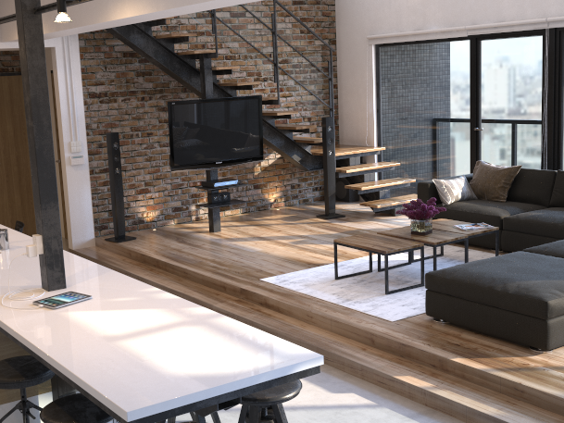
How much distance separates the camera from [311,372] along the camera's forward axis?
3099mm

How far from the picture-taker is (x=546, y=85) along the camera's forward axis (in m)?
8.59

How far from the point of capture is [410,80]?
33.3 ft

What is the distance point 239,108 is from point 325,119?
1.15 m

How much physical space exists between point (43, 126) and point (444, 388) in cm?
271

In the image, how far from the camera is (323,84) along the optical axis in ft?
32.2

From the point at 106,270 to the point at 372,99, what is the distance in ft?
21.8

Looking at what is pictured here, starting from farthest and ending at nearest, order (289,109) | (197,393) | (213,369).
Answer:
(289,109) > (213,369) > (197,393)

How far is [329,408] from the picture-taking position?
4.86m

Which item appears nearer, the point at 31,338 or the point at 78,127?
the point at 31,338

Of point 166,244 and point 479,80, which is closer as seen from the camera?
point 166,244

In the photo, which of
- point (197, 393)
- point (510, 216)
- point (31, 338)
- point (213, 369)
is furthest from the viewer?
point (510, 216)

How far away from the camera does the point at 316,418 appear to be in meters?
4.72

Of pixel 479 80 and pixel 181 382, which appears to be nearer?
pixel 181 382

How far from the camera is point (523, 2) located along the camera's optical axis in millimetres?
8647

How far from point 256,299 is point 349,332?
3.76 ft

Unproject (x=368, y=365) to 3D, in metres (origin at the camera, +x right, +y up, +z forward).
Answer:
(0.55, -0.98, 5.26)

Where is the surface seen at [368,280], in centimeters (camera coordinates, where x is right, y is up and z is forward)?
(72, -58, 692)

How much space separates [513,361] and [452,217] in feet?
10.9

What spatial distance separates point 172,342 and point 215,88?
6499 mm

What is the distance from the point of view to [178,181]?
32.4ft

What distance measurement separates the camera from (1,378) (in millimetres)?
3743

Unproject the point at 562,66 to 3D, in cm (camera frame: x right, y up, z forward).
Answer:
(281, 146, 847)
